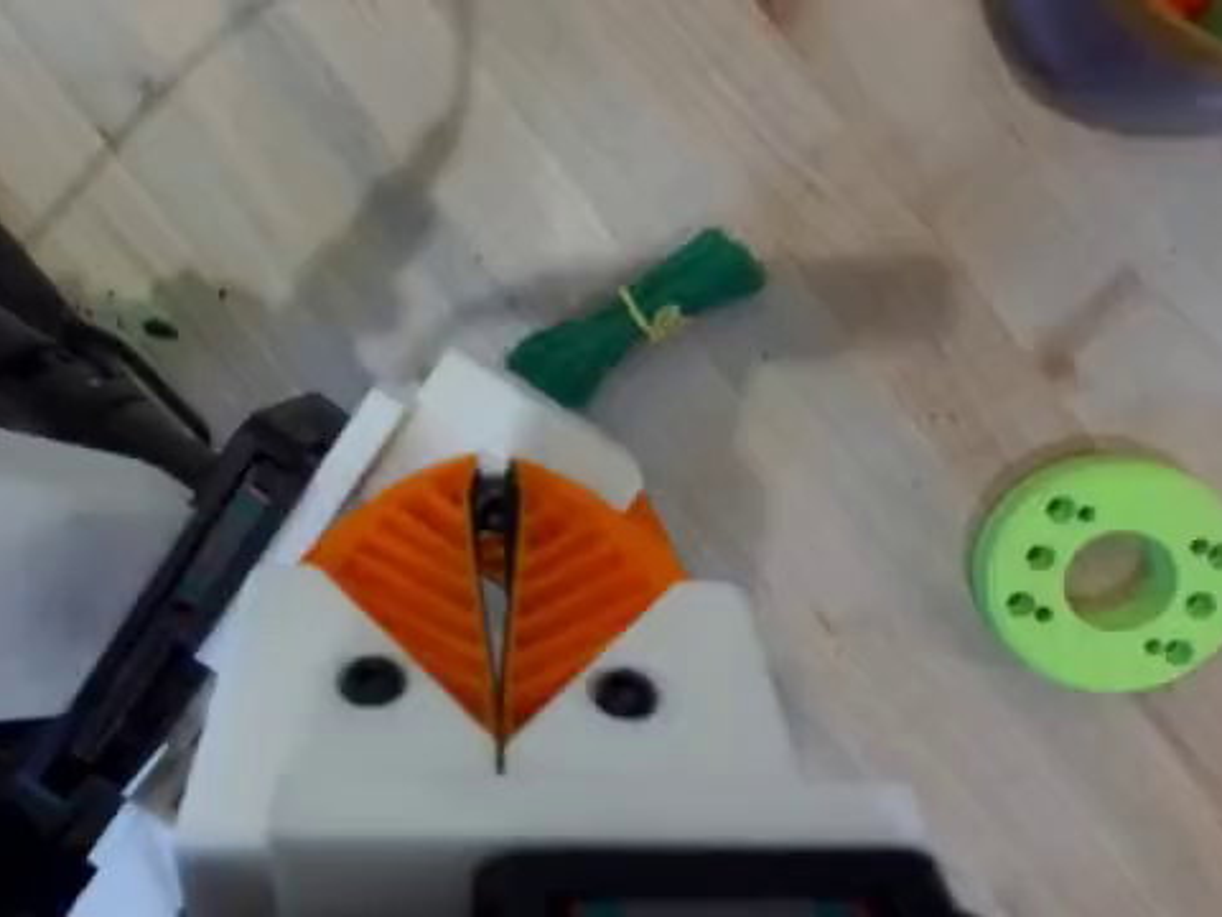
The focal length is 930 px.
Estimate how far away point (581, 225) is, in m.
0.363
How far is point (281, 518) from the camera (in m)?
0.194
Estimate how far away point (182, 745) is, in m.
0.217
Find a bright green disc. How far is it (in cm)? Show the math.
Location: (1101, 495)
Edge pixels: (1023, 481), (1203, 662)
Apparent size = √((1203 − 1023)² + (662 − 481)²) = 255 px
Physical size ≈ 9.1 cm
Depth = focal length × physical size ÷ apparent size = 930 × 9.1 ÷ 255 = 33.2 cm
